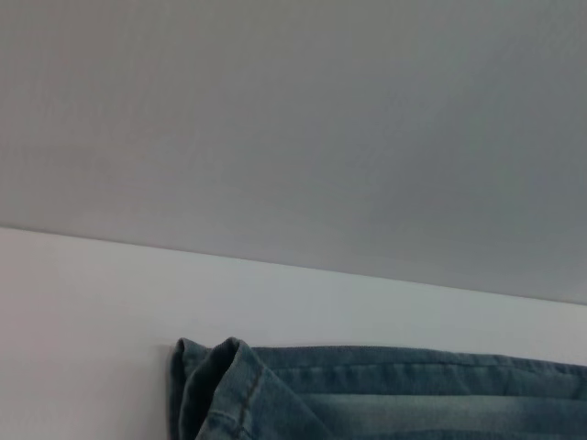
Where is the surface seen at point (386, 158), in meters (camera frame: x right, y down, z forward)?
(0.065, -0.042, 0.367)

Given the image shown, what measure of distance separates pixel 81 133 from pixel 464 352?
1.070 feet

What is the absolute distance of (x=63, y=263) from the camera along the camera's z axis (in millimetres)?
346

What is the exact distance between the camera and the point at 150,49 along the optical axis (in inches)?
10.90

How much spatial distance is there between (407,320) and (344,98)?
203 mm

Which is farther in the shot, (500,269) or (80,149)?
(500,269)

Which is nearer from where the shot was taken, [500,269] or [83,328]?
[83,328]

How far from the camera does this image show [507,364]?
0.459 m

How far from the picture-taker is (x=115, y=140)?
0.315 metres

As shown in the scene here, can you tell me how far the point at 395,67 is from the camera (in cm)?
31.4

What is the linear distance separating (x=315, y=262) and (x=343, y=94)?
158 mm

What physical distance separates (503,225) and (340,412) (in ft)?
0.667

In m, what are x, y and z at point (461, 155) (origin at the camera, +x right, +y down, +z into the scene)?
(0.117, -0.045, 0.378)

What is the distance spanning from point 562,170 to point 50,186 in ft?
1.135

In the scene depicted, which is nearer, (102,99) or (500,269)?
(102,99)

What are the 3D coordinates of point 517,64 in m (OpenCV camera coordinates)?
(0.134, -0.092, 0.328)

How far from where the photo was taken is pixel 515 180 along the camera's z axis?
40.7cm

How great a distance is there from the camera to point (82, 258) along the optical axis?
0.354 meters

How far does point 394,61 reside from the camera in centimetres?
31.1

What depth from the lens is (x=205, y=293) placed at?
376mm

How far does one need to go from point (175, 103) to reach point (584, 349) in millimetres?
447
